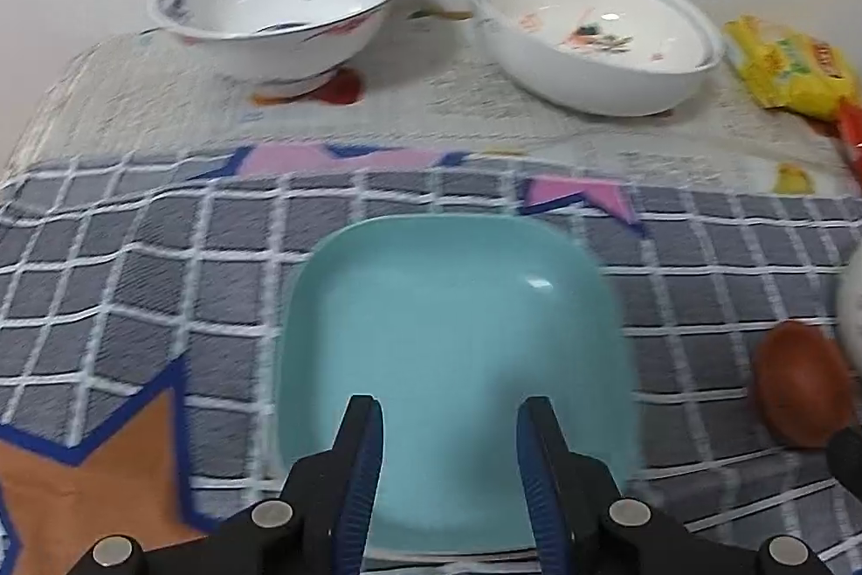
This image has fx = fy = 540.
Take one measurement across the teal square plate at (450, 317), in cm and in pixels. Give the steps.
True size ≈ 14.3 cm
Edges: (277, 396), (633, 374)
Size in the image = √((633 - 277)² + (396 - 374)²) = 357 px
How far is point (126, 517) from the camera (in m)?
0.178
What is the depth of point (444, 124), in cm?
35.3
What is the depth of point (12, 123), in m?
0.446
